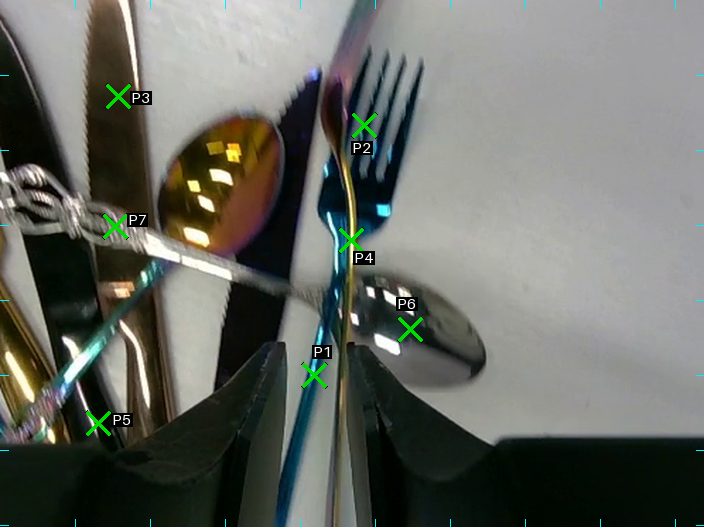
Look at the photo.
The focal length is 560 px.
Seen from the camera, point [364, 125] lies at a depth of 18 centimeters.
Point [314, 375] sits 19 centimeters from the camera.
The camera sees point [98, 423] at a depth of 18 centimeters.
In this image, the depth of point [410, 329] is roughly 18 centimeters.
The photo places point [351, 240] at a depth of 18 centimeters.
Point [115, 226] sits 18 centimeters from the camera.
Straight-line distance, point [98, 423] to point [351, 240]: 11 centimeters.
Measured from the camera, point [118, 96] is 17 centimeters away.
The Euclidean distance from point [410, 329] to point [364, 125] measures 7 centimeters.
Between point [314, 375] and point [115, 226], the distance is 8 centimeters.
